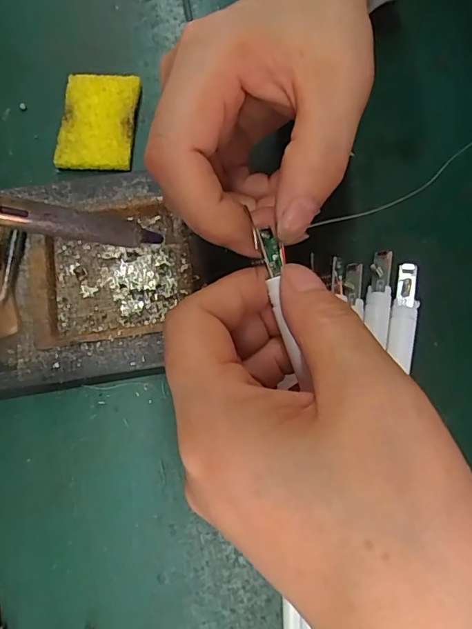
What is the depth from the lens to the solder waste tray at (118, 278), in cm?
22.8
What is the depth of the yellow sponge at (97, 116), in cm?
25.6
